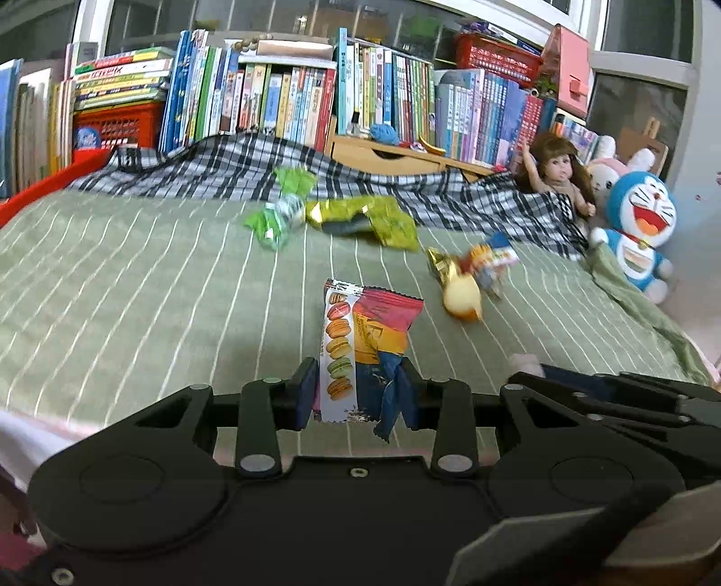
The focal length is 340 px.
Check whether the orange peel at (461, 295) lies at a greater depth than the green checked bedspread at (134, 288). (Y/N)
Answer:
Y
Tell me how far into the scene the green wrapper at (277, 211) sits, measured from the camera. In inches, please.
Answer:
13.8 in
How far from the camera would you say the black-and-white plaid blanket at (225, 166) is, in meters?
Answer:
0.603 m
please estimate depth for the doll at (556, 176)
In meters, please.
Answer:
0.611 m
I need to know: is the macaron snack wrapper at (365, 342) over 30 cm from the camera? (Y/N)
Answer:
N
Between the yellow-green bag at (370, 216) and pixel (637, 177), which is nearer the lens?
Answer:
the yellow-green bag at (370, 216)
